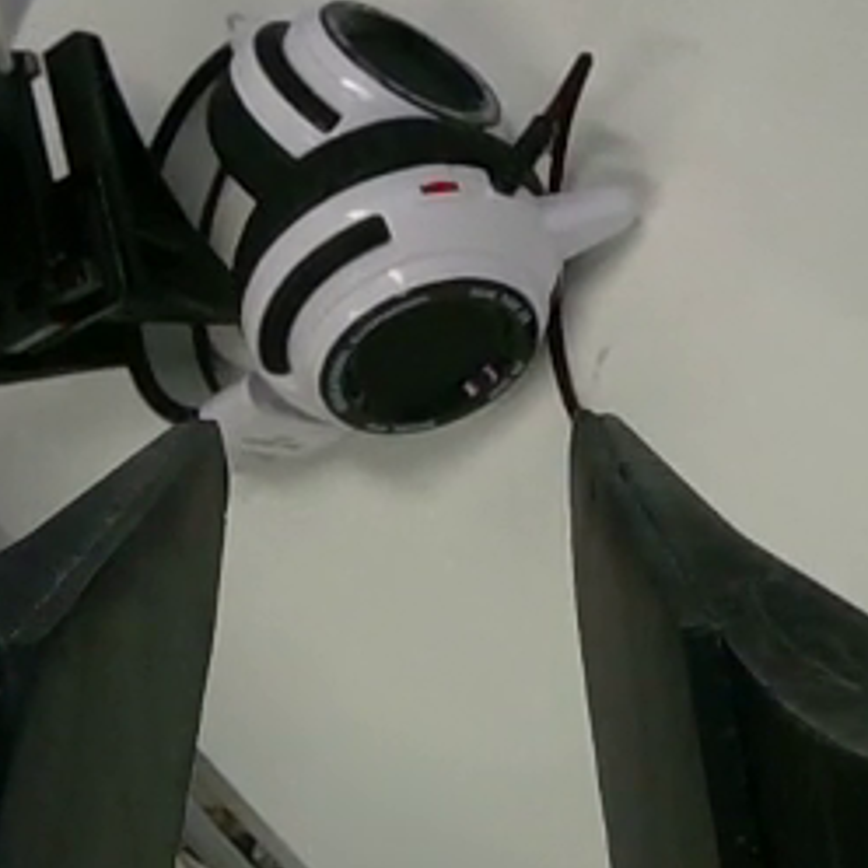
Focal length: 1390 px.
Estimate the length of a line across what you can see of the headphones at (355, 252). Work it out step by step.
Physical span ≈ 14.3 cm
Edges: (169, 118), (524, 373)
Span in pixels = √((524 − 169)² + (373 − 118)²) = 437 px
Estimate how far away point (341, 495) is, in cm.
47.9
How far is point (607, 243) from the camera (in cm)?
43.5
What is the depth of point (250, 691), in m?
0.481
